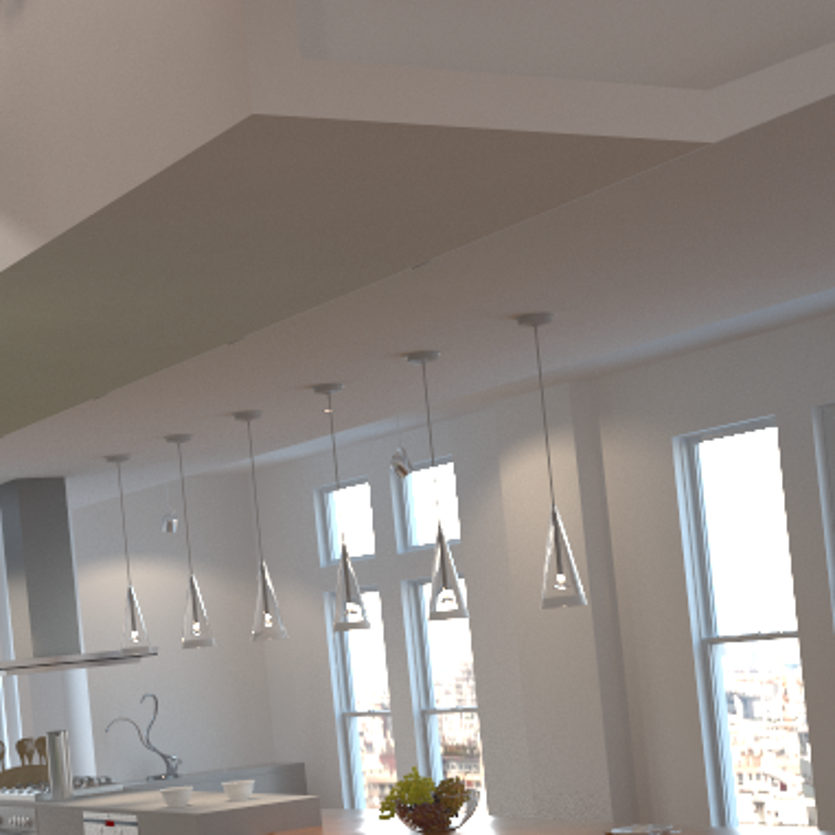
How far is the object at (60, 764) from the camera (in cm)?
996.8
